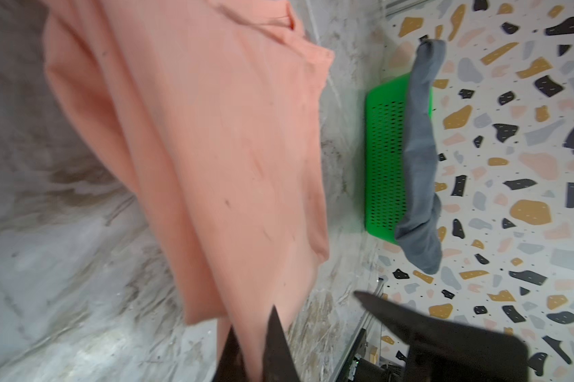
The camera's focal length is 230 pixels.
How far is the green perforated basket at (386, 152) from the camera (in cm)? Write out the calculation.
Physical size ≈ 29.9 cm
Opposite edges: (383, 239), (387, 82)
Apparent size = sqrt((387 - 383)^2 + (239 - 82)^2) = 157 px
Depth = focal length * physical size / apparent size = 230 * 29.9 / 157 = 43.8 cm
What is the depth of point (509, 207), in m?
0.538
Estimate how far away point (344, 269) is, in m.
0.443
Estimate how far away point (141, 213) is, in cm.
14.4
